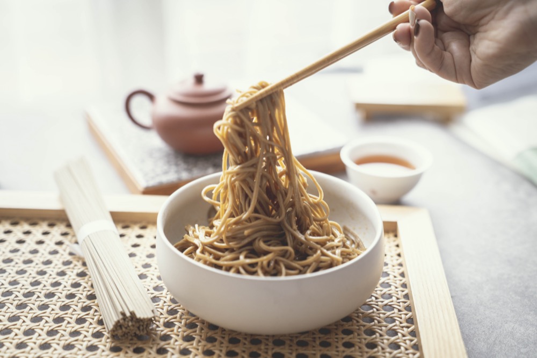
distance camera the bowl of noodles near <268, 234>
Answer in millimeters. 640 millimeters
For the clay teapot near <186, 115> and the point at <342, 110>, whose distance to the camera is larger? The point at <342, 110>
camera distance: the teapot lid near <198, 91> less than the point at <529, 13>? No
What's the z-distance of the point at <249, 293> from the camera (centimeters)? 56.8 centimeters
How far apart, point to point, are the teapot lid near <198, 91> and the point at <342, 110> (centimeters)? 25.8 centimeters
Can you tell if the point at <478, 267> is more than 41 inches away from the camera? No
